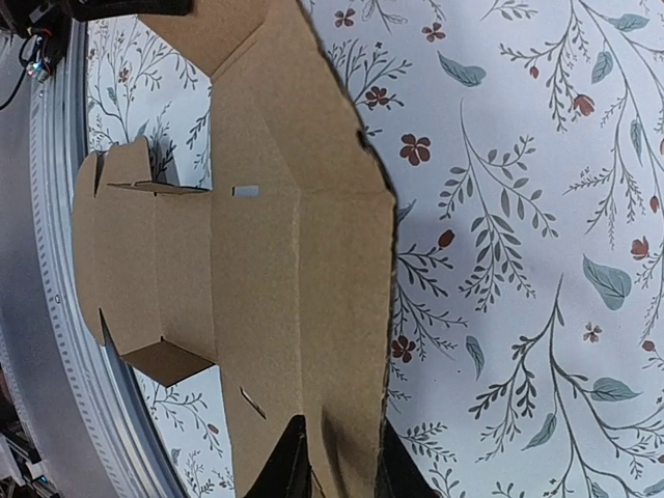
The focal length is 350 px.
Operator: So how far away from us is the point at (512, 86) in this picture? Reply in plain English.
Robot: I'd estimate 15.1 centimeters.
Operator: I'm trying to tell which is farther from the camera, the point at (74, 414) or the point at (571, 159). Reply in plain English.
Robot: It's the point at (74, 414).
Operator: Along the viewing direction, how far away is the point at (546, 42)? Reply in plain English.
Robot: Looks like 14.1 centimeters.
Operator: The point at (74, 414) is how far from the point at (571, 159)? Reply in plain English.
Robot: I'd say 56.6 centimeters.
